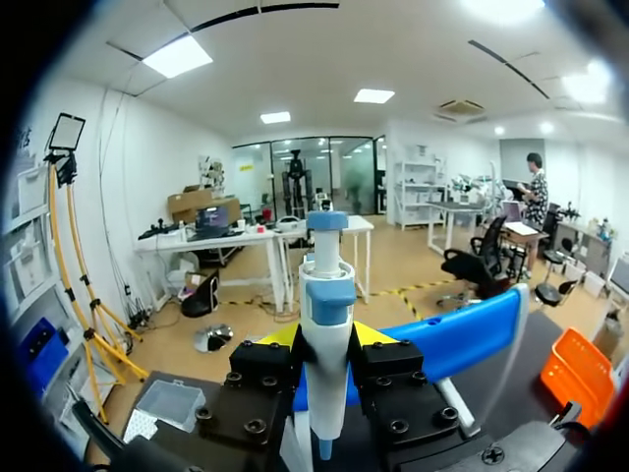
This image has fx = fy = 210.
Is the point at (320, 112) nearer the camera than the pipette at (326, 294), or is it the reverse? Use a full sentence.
Between the point at (320, 112) and the pipette at (326, 294), the one closer to the camera is the pipette at (326, 294).
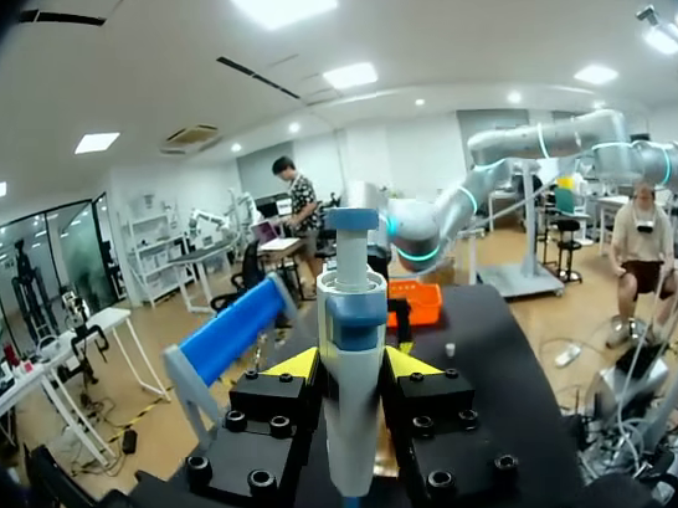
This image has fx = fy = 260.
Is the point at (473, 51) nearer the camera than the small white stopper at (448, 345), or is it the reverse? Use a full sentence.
Between the point at (473, 51) and the small white stopper at (448, 345), the one closer to the camera is the small white stopper at (448, 345).
